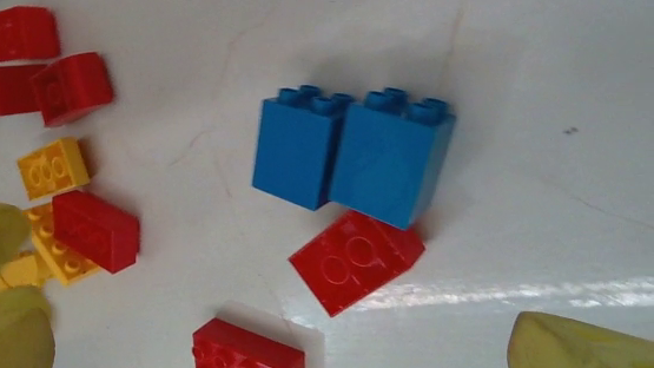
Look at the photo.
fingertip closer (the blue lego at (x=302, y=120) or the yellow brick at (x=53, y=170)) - The blue lego
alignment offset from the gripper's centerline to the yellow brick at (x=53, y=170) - 14.9 cm left; 6.6 cm down
